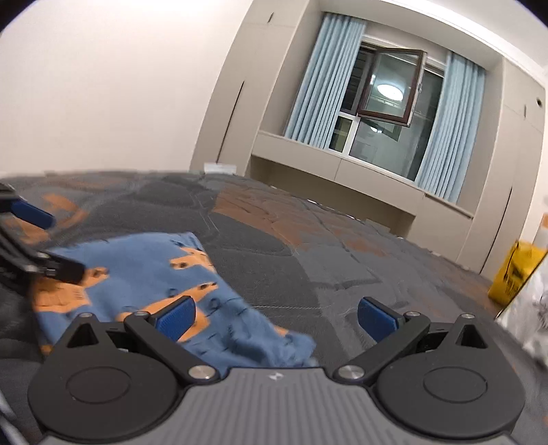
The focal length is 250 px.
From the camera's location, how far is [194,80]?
66.09 inches

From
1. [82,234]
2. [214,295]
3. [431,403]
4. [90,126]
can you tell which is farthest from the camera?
[90,126]

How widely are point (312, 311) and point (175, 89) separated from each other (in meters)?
1.930

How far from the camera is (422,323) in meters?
0.080

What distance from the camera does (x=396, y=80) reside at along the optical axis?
6.812ft

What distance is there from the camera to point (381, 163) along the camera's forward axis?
2402mm

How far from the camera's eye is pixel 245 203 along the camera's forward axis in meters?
0.798

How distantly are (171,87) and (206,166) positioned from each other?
86.9 cm

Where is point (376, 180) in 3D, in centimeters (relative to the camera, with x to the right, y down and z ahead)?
(72.1, -41.1, 172.0)

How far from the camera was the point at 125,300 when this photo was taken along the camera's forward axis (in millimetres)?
170

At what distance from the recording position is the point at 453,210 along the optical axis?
5.154ft

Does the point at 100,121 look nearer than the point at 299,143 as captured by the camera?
Yes

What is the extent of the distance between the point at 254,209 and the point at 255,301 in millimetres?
485

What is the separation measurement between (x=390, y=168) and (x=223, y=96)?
178.7 centimetres

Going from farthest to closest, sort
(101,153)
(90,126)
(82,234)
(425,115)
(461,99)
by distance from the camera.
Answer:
(425,115) → (461,99) → (101,153) → (90,126) → (82,234)

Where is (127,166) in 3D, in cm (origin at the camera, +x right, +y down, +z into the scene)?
(-107.3, -50.0, 151.6)

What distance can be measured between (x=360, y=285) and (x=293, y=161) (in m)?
1.579

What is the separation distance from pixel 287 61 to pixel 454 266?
198.0 centimetres

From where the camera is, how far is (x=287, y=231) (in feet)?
2.155

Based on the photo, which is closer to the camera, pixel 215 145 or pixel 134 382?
pixel 134 382

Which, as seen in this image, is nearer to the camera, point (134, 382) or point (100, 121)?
point (134, 382)

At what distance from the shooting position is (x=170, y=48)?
51.19 inches

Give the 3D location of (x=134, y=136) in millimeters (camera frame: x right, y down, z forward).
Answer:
(-1009, -699, 1456)
